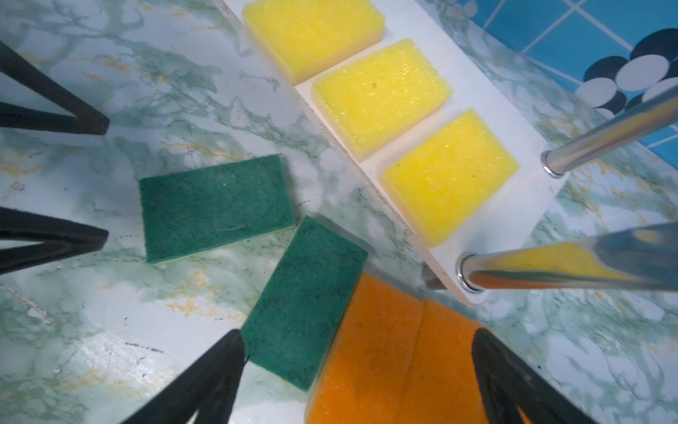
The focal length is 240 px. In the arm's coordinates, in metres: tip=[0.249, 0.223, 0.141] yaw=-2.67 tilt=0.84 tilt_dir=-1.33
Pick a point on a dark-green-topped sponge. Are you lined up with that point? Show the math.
Dark-green-topped sponge: pixel (206, 208)
Where the gripper would land if lowered straight down: (321, 317)
Error right in the picture ≈ -0.104 m
Error up in the picture ≈ 0.084 m
Picture right, in the arm's axes = (cos(yaw), sin(yaw)) = (cos(-2.67), sin(-2.67)) = (-0.891, -0.454)
Picture up, in the arm's axes = (-sin(yaw), cos(yaw)) = (0.454, -0.891)
Move = error right · picture right + error up · picture up = -0.104 · (-0.891, -0.454) + 0.084 · (0.454, -0.891) = (0.131, -0.028) m
Target = tip + move = (0.249, 0.223) + (0.131, -0.028) = (0.380, 0.195) m
Length of the move = √(0.131² + (-0.028)²) = 0.134 m
Lined up (within 0.02 m)? 0.134 ≥ 0.02, so no
